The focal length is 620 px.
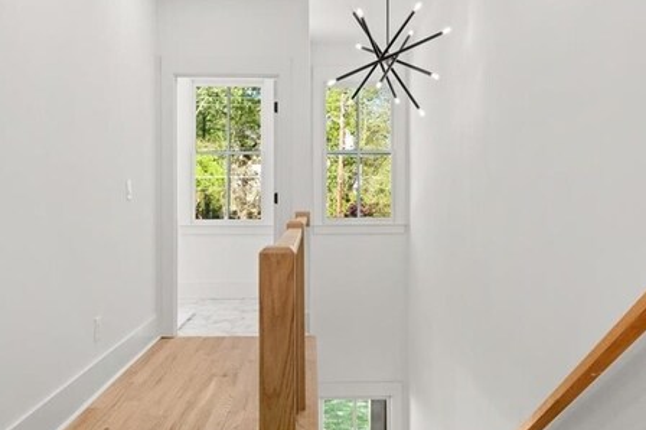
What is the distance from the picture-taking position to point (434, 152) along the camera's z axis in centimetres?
519

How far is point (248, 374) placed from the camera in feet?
12.0

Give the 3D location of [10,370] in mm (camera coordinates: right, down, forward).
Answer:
(-1190, 590, 2389)

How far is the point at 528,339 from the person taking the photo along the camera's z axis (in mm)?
3020

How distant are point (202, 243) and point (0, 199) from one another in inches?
195

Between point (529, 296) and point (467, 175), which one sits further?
point (467, 175)

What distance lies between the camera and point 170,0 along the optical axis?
4.61 metres

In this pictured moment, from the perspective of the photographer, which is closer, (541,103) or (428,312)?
(541,103)

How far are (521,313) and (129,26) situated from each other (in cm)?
290

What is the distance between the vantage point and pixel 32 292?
2571mm

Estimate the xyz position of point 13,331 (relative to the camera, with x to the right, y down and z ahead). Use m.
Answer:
(-1.19, 0.45, 2.41)

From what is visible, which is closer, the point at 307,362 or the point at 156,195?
the point at 307,362

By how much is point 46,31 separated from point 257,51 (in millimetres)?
2102

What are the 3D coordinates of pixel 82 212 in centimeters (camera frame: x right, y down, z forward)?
(-120, -1, 310)

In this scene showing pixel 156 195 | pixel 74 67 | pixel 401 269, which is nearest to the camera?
pixel 74 67

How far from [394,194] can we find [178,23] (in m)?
2.93

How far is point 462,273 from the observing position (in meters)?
4.32

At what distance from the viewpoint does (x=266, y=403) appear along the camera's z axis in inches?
53.7

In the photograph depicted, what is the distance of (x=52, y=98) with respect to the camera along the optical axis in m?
2.75

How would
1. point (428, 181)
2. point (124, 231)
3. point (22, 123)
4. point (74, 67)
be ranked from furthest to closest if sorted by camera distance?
1. point (428, 181)
2. point (124, 231)
3. point (74, 67)
4. point (22, 123)

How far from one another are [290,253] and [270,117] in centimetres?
598

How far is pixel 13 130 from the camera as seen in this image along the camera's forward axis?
2379 millimetres

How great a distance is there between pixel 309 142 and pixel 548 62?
2.24 metres
